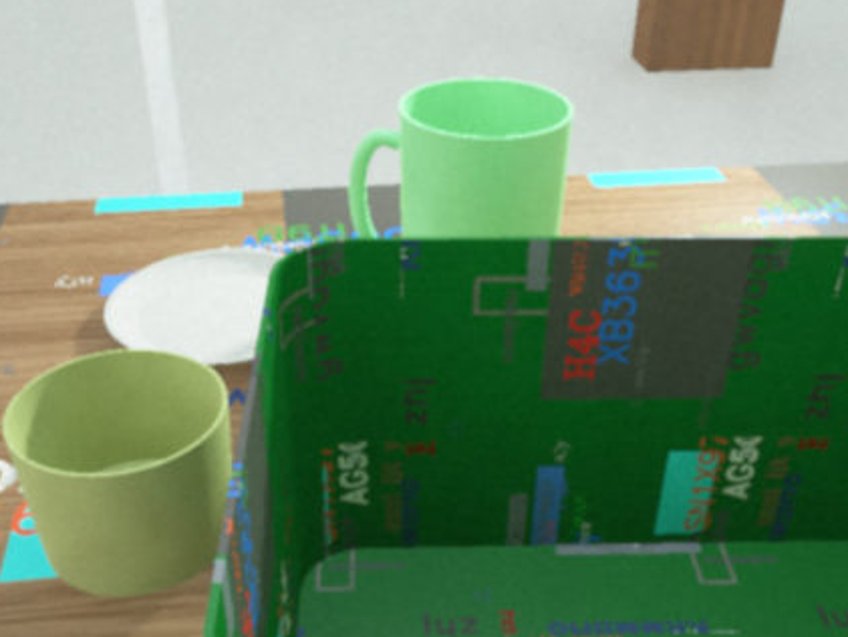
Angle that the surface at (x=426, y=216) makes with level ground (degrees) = 88
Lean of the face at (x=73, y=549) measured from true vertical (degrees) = 4
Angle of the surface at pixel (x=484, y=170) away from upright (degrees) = 1
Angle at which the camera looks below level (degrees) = 31
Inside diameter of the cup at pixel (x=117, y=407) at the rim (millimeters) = 86
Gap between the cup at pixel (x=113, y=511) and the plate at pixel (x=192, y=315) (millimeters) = 76
